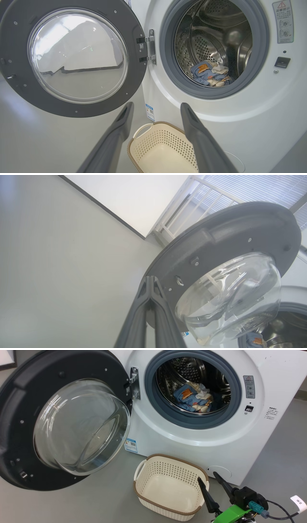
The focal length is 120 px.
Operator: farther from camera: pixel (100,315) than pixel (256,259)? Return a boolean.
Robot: True
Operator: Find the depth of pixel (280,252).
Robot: Pixel (280,252) sits about 23 centimeters away.
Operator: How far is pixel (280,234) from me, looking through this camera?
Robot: It's 20 centimeters away.
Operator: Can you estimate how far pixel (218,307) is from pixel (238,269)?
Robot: Looks like 8 centimeters.
